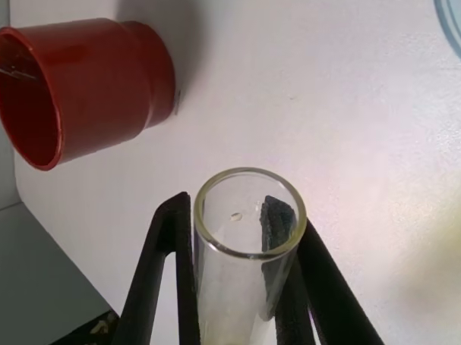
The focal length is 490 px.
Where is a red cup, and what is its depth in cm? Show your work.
Pixel: (97, 98)
Edges: (77, 21), (88, 153)
Size in the image = √((88 - 77)² + (153 - 21)²) = 132 px
Physical size ≈ 7.7 cm
Distance from the camera = focal length × physical size / size in the image = 490 × 7.7 / 132 = 28.6 cm
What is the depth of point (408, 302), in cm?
25.1
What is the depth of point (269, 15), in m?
0.248
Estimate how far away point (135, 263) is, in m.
0.448
